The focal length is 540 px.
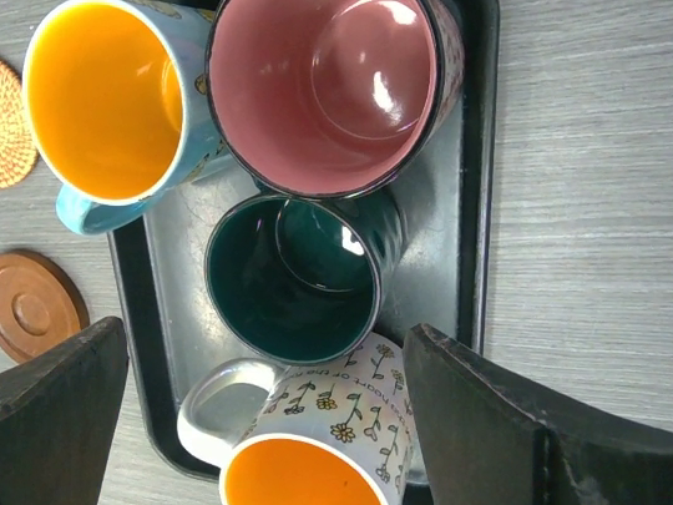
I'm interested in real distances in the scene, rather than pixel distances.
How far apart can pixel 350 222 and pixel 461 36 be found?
0.110 m

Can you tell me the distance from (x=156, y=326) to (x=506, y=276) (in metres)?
0.245

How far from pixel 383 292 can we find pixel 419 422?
11.5 centimetres

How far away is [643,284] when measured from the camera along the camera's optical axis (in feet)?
0.975

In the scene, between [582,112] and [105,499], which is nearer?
[582,112]

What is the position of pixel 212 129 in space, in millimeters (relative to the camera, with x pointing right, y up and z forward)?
(-54, 53, 228)

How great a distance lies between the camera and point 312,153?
25.5 cm

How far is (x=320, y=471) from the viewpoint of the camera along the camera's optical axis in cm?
29.5

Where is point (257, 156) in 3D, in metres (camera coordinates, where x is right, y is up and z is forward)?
(-0.032, 0.038, 0.211)

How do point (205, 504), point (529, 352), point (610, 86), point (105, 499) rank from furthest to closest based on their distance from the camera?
point (105, 499) > point (205, 504) > point (529, 352) > point (610, 86)

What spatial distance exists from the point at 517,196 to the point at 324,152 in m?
0.109

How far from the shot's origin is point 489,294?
320mm

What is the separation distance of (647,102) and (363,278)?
0.547 feet

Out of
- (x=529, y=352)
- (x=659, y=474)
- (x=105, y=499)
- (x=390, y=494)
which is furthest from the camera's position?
(x=105, y=499)

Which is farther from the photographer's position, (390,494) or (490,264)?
(490,264)

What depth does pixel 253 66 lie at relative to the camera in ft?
0.739

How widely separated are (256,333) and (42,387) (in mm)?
190

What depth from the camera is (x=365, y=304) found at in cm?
29.7

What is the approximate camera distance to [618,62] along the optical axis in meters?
0.268

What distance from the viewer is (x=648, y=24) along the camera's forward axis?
0.261 meters

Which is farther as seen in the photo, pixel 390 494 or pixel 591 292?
pixel 591 292

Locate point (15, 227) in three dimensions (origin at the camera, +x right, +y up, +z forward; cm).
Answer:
(-25.7, 2.0, 40.4)

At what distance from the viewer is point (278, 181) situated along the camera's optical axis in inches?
8.07
